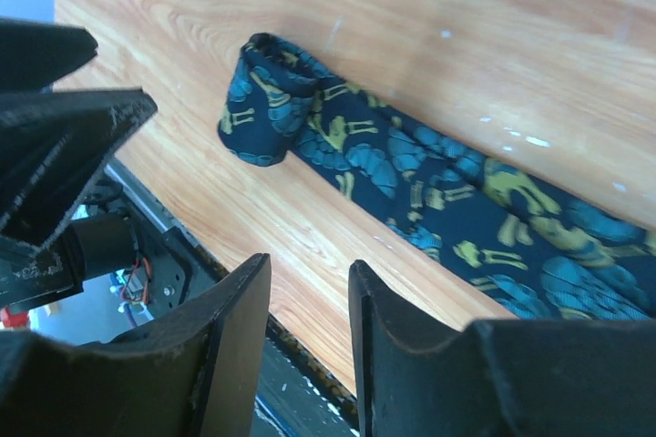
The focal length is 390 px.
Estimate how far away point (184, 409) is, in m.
0.060
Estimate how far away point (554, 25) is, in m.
0.168
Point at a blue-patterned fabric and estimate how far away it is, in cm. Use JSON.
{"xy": [564, 263], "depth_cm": 17.3}
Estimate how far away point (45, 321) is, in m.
0.489
